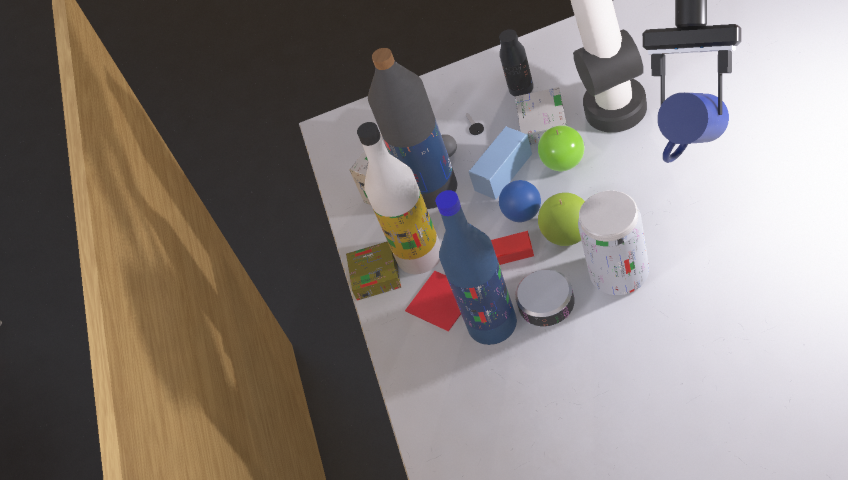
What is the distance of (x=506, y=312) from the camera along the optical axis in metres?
1.68

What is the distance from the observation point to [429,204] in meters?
1.89

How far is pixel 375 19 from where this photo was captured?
3.20 metres

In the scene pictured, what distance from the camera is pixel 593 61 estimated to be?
1806 mm

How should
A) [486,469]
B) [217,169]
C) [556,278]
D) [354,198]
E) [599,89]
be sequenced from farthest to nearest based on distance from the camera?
[217,169] → [354,198] → [599,89] → [556,278] → [486,469]

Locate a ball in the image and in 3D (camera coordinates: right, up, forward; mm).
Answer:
[519, 201], at (148, 60, 1789)

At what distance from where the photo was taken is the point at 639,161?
185.4 cm

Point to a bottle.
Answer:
[398,205]

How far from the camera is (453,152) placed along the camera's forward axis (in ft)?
6.37

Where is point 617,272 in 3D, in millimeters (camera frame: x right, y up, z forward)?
(278, -47, 1659)

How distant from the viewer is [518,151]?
1.88 metres

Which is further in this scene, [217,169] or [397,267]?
[217,169]

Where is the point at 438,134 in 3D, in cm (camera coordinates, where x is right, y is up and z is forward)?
(2.3, 16.6, 181.3)

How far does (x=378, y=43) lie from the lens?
3.13 metres

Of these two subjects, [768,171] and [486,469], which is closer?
[486,469]

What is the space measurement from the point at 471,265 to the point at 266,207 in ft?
4.55

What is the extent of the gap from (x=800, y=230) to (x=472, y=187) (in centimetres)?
52.3

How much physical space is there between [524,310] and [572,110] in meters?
0.43

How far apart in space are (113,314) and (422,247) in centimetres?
55.1
